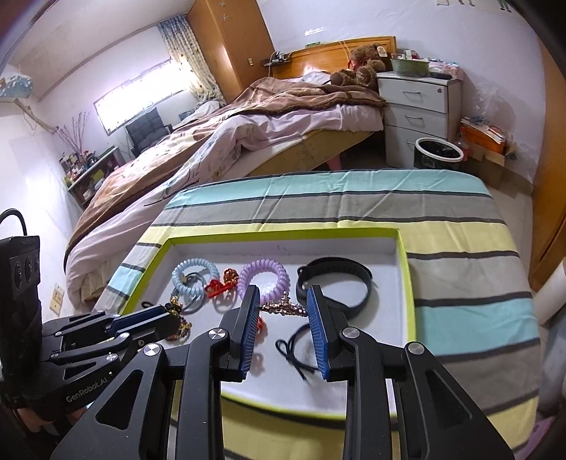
Question: Distance of the spot at pixel (421, 323) from the lens?
Options: 29.7 centimeters | 13.8 centimeters | 6.4 centimeters
Answer: 13.8 centimeters

Question: Checking: how far is the spot at pixel (154, 379) from my camera right now?
Options: 5.1 centimeters | 1.4 centimeters | 2.6 centimeters
Answer: 5.1 centimeters

Question: Given 10 centimeters, is the spot at pixel (278, 295) nearer the camera than that?
Options: No | Yes
Answer: No

Question: Who is nearer to the camera, the spot at pixel (351, 65) or the spot at pixel (190, 174)?
Options: the spot at pixel (190, 174) | the spot at pixel (351, 65)
Answer: the spot at pixel (190, 174)

Question: How far back from the lens is the spot at pixel (253, 378)?
Options: 26.2 centimeters | 4.6 centimeters | 8.2 centimeters | 14.7 centimeters
Answer: 14.7 centimeters

